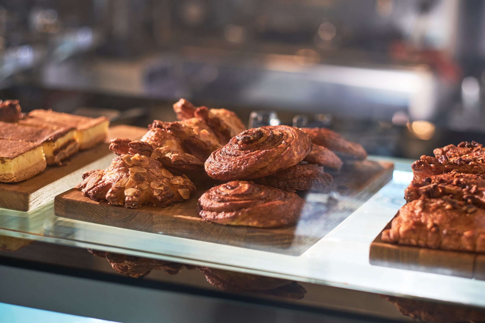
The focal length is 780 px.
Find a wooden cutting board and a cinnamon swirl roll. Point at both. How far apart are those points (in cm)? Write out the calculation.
Wooden cutting board: pixel (238, 236), depth ≈ 75.6 cm
Cinnamon swirl roll: pixel (259, 153), depth ≈ 79.3 cm
Gap across the image ≈ 8.3 cm
Depth gap = 79.3 − 75.6 = 3.7 cm
Straight-line distance = √(gap across the image² + depth gap²) = √(8.3² + 3.7²) = 9.1 cm
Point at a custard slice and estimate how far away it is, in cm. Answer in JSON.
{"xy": [80, 123], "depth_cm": 103.1}
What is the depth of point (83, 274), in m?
0.74
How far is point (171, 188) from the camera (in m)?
0.82
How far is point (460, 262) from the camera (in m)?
0.69
